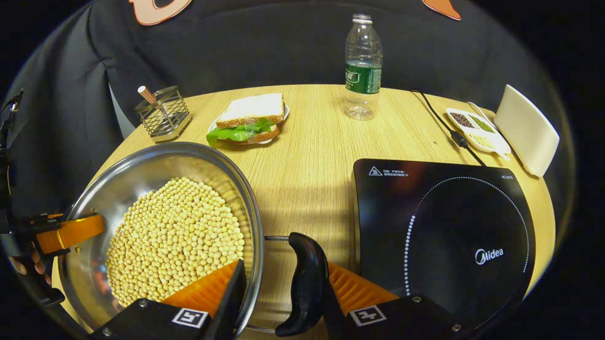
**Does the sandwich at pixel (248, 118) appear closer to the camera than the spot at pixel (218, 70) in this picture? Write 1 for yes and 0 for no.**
1

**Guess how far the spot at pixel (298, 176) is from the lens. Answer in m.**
0.25 m

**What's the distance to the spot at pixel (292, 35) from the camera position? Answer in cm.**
38 cm

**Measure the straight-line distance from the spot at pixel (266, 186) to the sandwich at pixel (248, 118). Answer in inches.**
5 in

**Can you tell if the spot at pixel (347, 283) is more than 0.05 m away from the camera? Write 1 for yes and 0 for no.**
1

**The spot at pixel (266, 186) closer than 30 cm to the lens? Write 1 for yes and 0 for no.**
1

